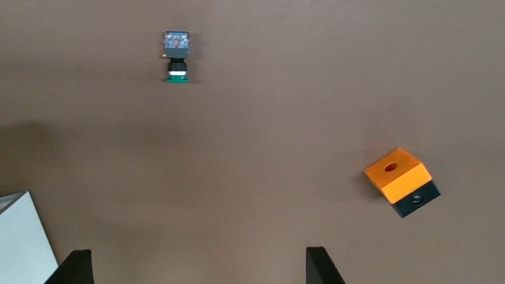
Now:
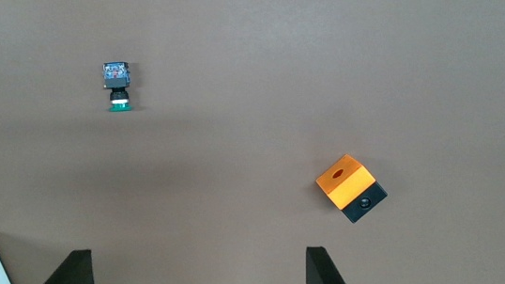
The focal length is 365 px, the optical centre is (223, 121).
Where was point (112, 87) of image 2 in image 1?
[171, 57]
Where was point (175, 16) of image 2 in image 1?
out of view
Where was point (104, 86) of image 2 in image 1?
[163, 56]
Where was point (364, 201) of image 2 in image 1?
[416, 198]
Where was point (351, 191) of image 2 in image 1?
[405, 187]
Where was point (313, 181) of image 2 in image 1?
[362, 171]
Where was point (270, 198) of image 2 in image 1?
[317, 184]
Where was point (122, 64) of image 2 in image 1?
[185, 34]
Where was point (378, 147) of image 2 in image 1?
[432, 143]
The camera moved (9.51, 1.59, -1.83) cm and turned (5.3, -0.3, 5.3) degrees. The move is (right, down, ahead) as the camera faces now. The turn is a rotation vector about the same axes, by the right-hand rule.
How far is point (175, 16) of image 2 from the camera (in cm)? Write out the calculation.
Match in image 1: out of view, so can't triangulate
Depth ≈ 58.6 cm
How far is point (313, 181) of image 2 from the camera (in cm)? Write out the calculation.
Match in image 1: (362, 171)
Lens distortion: small
With the camera's turn undone = (362, 171) rotated by (-5.3, 0.3, -5.3) degrees = (372, 193)
Parallax in x = 372 - 313 = 59 px
Pixels from centre = 372 - 223 = 149 px
Depth = (focal length * move right - pixels from centre * move ahead) / parallax = (365 * 9.51 - 149 * (-1.83)) / 59 = (3471.15 - (-272.67)) / 59 = 3743.82 / 59 = 63.5 cm
